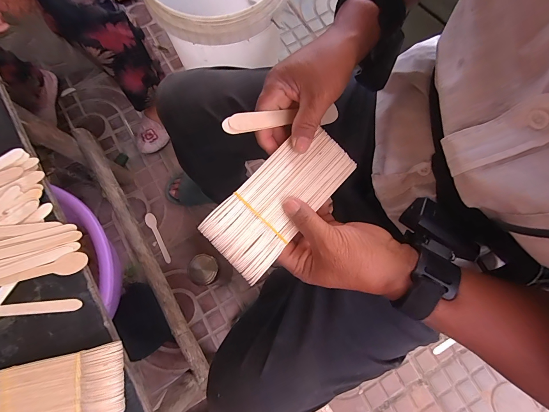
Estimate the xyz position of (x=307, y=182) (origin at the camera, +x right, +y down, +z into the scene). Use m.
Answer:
(0.033, -0.024, 0.292)

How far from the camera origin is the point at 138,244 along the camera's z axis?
2.109ft

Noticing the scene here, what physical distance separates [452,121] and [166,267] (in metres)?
0.794

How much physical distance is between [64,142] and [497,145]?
77.4 centimetres

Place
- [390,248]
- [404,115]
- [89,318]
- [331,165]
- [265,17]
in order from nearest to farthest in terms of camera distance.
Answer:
[390,248], [331,165], [404,115], [89,318], [265,17]

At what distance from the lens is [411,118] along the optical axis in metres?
0.329

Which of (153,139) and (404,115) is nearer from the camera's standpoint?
(404,115)

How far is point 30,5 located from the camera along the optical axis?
25.09 inches

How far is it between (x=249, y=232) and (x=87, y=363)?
0.279 metres

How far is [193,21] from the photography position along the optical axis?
57.7 cm

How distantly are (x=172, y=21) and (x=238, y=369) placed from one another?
0.642 m

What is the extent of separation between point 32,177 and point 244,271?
379mm

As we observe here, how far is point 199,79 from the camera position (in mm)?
415

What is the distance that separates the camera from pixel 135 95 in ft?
2.441

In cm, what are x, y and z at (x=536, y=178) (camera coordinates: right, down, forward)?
(16.9, -1.8, 18.7)

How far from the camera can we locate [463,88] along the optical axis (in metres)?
0.234

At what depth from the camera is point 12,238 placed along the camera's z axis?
0.425 m

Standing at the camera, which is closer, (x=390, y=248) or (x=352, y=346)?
(x=390, y=248)

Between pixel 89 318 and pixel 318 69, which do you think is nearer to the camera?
pixel 318 69

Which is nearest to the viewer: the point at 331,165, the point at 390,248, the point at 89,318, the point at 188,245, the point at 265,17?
the point at 390,248

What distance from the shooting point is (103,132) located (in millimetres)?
960

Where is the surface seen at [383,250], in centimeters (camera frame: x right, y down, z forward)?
(9.3, 3.8, 25.3)

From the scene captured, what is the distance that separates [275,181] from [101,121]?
3.001ft
